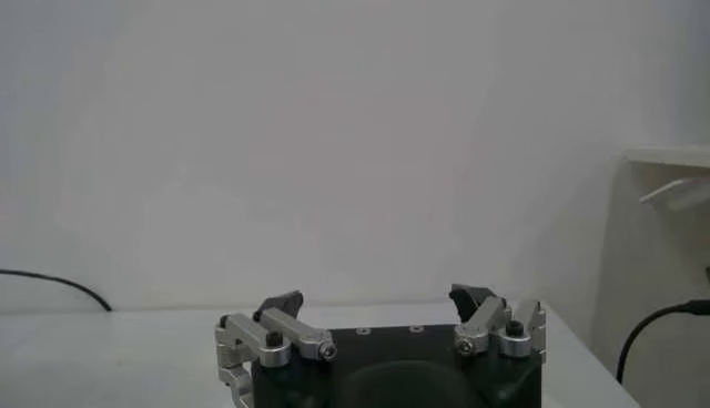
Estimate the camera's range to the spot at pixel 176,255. 23.9 inches.
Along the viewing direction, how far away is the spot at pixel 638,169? 18.9 inches.
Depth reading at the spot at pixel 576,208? 20.9 inches.
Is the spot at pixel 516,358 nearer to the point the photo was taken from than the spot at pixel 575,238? Yep.
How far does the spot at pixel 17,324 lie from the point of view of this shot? 24.1 inches.
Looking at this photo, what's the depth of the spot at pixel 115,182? 23.2 inches.
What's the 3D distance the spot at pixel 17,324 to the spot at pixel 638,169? 38.9 inches.
